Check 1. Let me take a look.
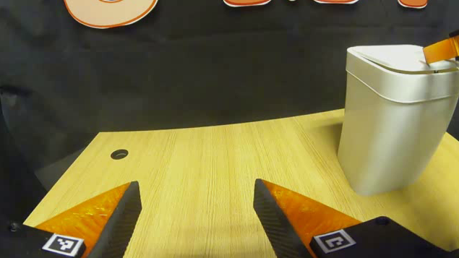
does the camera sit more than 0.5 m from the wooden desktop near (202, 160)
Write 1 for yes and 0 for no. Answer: 1
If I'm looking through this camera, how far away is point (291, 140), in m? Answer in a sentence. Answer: Relative to the camera, point (291, 140) sits at a depth of 0.632 m.
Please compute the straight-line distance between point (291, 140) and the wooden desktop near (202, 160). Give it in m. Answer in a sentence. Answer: The vector from point (291, 140) to the wooden desktop near (202, 160) has a length of 0.251 m.
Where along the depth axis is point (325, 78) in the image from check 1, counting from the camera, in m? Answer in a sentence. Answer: The image puts point (325, 78) in the image from check 1 at a depth of 0.622 m.
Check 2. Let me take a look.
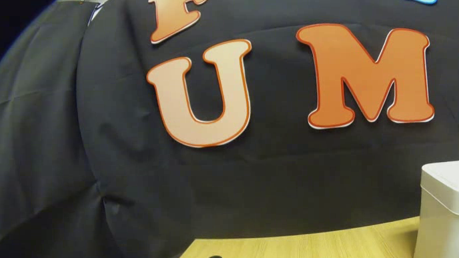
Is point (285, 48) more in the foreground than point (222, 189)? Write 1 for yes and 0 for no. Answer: 1
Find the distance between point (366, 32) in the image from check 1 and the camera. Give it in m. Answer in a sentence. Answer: Point (366, 32) in the image from check 1 appears at a camera distance of 0.526 m.
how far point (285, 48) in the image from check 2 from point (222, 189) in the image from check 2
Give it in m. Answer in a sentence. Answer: In the real scene, point (285, 48) in the image from check 2 and point (222, 189) in the image from check 2 are separated by 0.470 m, point to point.
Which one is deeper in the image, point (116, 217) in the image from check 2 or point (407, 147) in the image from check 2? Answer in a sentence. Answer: Seen from the camera, of point (407, 147) in the image from check 2 and point (116, 217) in the image from check 2 the further one is point (116, 217) in the image from check 2.
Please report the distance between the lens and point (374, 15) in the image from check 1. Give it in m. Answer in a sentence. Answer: The distance between the lens and point (374, 15) in the image from check 1 is 0.491 m.
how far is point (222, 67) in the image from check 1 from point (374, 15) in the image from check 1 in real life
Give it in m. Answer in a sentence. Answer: The vector from point (374, 15) in the image from check 1 to point (222, 67) in the image from check 1 has a length of 0.480 m.
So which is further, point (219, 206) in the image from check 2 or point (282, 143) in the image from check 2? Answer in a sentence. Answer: Looking at point (219, 206) in the image from check 2 and point (282, 143) in the image from check 2, the one further back is point (219, 206) in the image from check 2.
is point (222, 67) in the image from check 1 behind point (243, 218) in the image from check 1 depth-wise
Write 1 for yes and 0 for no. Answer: 1
